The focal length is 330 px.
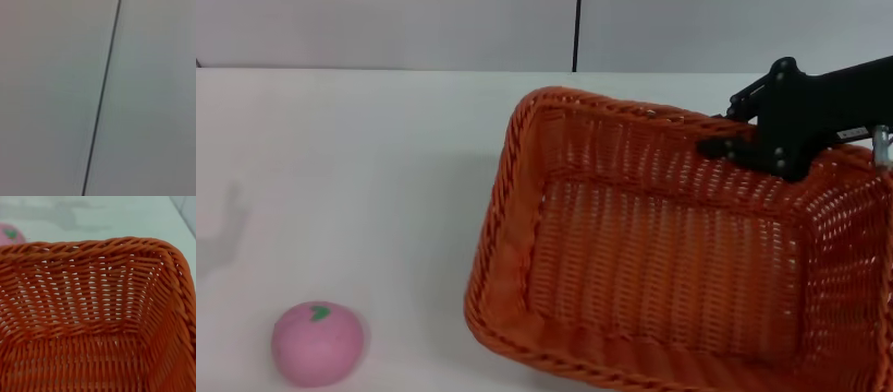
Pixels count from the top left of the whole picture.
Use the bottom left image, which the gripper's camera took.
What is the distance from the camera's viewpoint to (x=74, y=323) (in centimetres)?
35.7

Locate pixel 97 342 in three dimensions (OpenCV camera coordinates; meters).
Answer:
(0.000, 0.052, 0.356)

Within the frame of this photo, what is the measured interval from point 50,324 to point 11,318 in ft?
0.130

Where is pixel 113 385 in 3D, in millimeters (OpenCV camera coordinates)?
(15, 87, 316)

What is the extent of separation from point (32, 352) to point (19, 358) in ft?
0.046

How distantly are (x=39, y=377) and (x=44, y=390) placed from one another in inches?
0.59

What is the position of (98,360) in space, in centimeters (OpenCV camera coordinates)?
(0.1, 6.8, 33.7)

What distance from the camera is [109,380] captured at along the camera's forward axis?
320 millimetres

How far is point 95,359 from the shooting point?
33.9 cm

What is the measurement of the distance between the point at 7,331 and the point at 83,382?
0.308ft

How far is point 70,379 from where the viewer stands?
0.319 metres

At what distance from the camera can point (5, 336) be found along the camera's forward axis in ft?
1.127

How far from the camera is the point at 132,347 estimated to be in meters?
0.352

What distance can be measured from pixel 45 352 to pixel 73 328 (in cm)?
3.8

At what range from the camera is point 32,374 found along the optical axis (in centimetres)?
32.3

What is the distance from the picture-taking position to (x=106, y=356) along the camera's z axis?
1.122ft

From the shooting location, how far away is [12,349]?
0.344 meters
